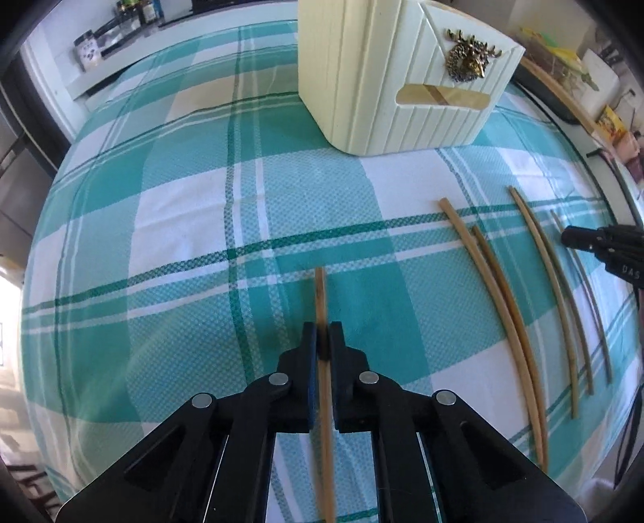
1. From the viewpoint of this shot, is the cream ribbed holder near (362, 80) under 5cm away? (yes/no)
No.
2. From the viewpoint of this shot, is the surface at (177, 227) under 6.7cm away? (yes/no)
No.
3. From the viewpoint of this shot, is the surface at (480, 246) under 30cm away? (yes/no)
Yes.
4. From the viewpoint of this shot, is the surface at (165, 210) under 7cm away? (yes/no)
No.
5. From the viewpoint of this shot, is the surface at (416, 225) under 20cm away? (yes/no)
Yes.
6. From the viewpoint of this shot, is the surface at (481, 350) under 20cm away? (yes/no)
Yes.
